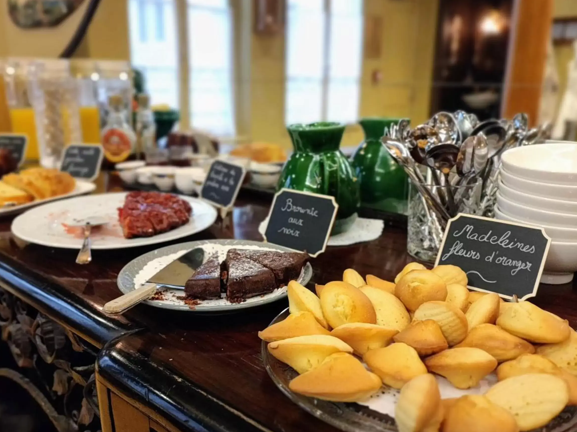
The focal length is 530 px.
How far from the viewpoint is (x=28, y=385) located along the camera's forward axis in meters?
0.90

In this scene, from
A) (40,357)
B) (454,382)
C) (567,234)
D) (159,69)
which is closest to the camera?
(454,382)

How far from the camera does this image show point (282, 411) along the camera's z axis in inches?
17.6

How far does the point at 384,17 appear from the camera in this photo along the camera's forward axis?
4.84 meters

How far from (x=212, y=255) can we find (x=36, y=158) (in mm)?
1327

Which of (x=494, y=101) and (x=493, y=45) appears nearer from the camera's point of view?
(x=494, y=101)

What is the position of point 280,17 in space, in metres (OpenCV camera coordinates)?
(-0.06, -1.44, 3.89)

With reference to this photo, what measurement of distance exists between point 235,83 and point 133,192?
2909 mm

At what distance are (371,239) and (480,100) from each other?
3802 mm

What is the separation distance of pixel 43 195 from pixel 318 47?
3538 mm

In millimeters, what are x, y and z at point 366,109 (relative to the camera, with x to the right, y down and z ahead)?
(664, -915, 4559)

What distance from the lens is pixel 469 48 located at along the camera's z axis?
5.43 meters

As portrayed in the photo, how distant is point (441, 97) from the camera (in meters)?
4.73

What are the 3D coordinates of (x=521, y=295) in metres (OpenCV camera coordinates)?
(0.27, 0.09, 0.61)

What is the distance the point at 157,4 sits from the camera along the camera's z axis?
340 cm

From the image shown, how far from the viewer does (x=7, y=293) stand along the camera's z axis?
86 cm

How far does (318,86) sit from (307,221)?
3.73 meters

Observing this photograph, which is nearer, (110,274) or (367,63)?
(110,274)

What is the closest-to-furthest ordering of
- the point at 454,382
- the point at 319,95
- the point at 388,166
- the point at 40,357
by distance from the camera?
the point at 454,382 → the point at 40,357 → the point at 388,166 → the point at 319,95

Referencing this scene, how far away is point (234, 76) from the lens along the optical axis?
3822 mm

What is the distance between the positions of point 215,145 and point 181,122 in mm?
1964

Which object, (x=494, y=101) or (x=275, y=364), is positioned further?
(x=494, y=101)

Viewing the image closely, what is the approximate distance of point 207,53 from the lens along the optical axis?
12.0 ft
